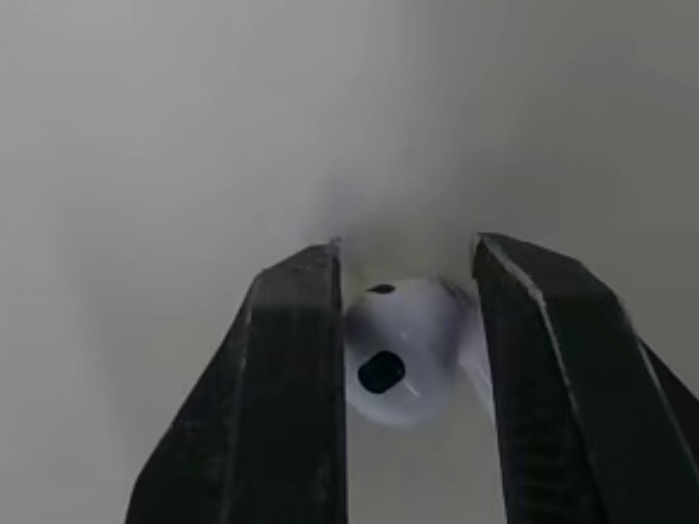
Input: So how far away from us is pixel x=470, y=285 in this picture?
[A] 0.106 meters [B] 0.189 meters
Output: A
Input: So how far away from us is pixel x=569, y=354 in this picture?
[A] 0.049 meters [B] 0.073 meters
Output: B
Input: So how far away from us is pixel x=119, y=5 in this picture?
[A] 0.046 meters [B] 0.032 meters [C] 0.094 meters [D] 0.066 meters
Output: C
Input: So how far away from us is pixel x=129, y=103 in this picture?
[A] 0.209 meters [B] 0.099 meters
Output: B
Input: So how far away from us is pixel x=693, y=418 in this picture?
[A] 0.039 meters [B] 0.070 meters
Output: B
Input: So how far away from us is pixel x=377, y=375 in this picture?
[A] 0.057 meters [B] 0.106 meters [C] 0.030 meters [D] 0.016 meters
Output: B
